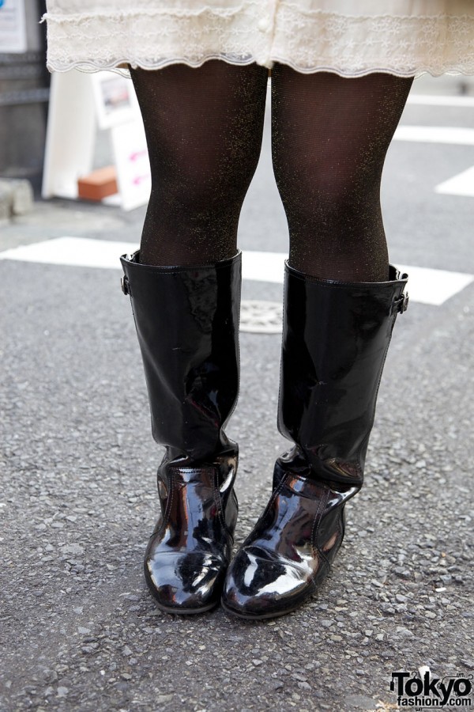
> Need to know how long the black patent leather boot near 191,423 is before moving on. A rough figure will do.
~0.4 m
> If I'm looking through this camera, how far away is the black patent leather boot near 191,423? A rough figure will do.
~1.4 m
